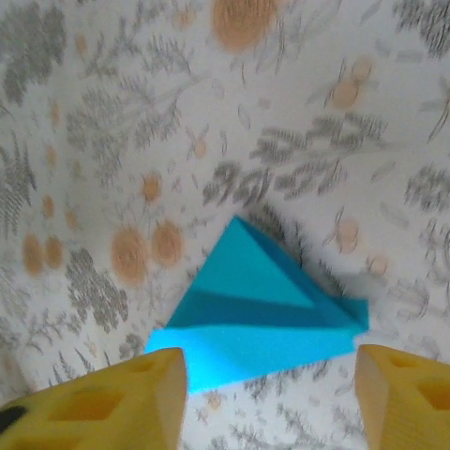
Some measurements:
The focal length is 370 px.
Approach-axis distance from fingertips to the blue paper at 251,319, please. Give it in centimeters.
6.1 cm
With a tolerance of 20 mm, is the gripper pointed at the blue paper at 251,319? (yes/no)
no
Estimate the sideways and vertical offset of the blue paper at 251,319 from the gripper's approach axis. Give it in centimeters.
0.8 cm left / 3.6 cm down
